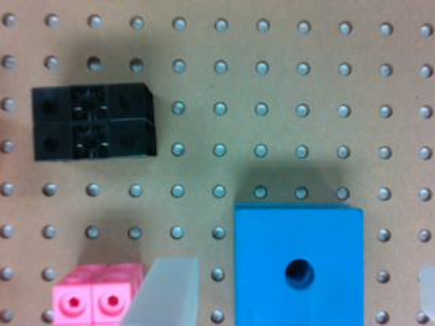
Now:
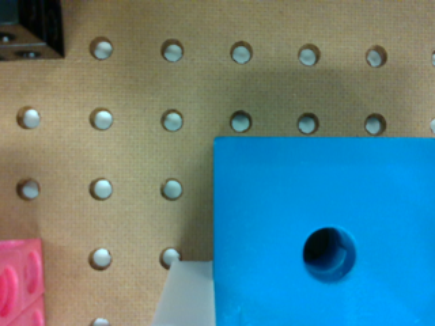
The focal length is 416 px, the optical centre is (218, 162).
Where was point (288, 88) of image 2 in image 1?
[289, 172]
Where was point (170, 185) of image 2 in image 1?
[217, 230]
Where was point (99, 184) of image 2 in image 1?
[175, 229]
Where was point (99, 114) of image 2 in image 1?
[176, 187]
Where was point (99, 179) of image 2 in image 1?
[175, 226]
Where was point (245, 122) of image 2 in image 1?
[263, 192]
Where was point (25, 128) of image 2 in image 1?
[133, 196]
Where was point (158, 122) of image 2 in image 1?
[210, 193]
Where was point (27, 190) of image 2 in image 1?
[133, 233]
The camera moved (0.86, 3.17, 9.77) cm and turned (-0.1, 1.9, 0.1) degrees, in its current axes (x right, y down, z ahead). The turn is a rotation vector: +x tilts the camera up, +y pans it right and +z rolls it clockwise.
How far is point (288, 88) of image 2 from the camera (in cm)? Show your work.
Match in image 1: (289, 172)
Lens distortion: small
Corrected for the turn = (289, 172) rotated by (0.1, -1.9, -0.1) degrees = (275, 171)
Parallax in y = 171 - 88 = 83 px
Pixels from centre = 171 - 162 = 9 px
Depth = (focal length * move down - pixels from centre * move ahead) / parallax = (416 * 3.17 - 9 * 9.77) / 83 = (1318.72 - 87.93) / 83 = 1230.79 / 83 = 14.8 cm
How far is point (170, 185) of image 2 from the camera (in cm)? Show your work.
Match in image 1: (217, 230)
Lens distortion: small
Corrected for the turn = (217, 230) rotated by (0.1, -1.9, -0.1) degrees = (203, 229)
Parallax in y = 229 - 185 = 44 px
Pixels from centre = 229 - 162 = 67 px
Depth = (focal length * move down - pixels from centre * move ahead) / parallax = (416 * 3.17 - 67 * 9.77) / 44 = (1318.72 - 654.59) / 44 = 664.13 / 44 = 15.1 cm
